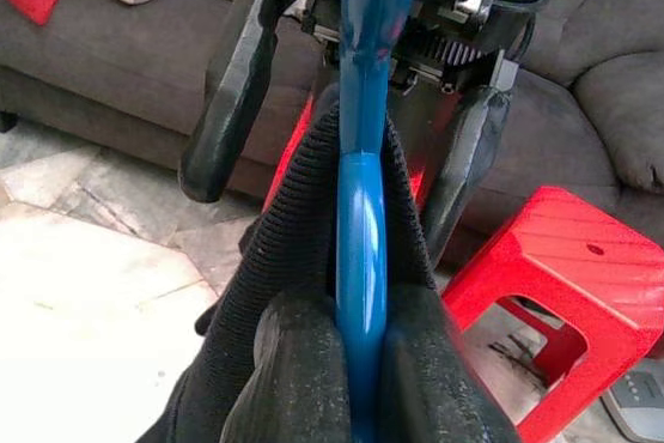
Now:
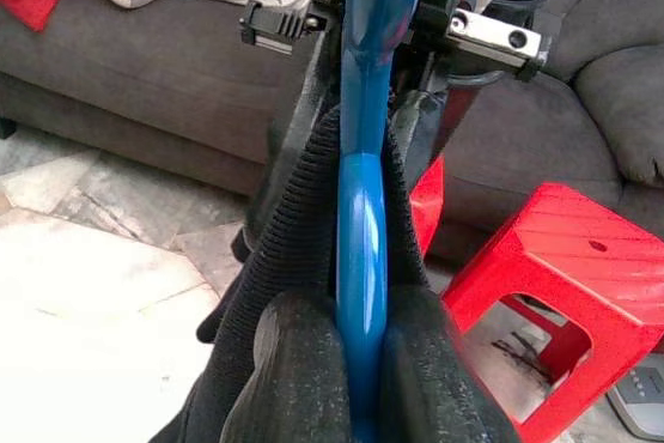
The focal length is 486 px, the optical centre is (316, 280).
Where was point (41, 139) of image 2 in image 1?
[41, 133]
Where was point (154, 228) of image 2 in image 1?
[153, 224]
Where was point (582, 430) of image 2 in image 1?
[576, 433]
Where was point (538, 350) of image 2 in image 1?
[534, 352]
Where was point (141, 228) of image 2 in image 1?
[140, 224]
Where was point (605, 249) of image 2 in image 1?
[603, 253]
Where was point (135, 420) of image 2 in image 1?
[131, 416]
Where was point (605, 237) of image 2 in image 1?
[603, 241]
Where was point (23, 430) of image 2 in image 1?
[18, 423]
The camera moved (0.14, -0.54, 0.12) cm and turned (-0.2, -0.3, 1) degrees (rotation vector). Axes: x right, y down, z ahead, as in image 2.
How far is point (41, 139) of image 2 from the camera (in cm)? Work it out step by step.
Same point in image 1: (41, 133)
Lens distortion: small
With the camera's turn undone = (41, 133) rotated by (0.2, 0.3, -1) degrees = (42, 136)
Parallax in y = 136 - 139 = -3 px, too small to triangulate
Estimated depth: about 124.9 cm
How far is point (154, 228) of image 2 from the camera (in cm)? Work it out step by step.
Same point in image 1: (153, 224)
Lens distortion: small
With the camera's turn undone = (153, 224) rotated by (0.2, 0.3, -1) degrees = (155, 225)
Parallax in y = 225 - 228 = -3 px, too small to triangulate
Estimated depth: about 115.7 cm
